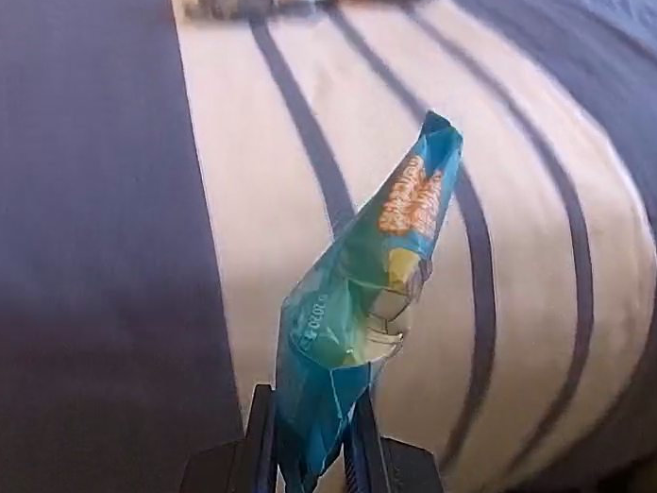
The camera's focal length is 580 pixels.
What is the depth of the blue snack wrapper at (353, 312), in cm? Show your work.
True size ~ 2.2 cm
Endpoints: (300, 281), (402, 340)
Apparent size = sqrt((402 - 300)**2 + (340 - 281)**2) = 118 px
Distance = focal length * true size / apparent size = 580 * 2.2 / 118 = 10.8 cm
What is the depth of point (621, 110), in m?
0.294
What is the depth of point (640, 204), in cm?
25.0
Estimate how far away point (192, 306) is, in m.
0.197
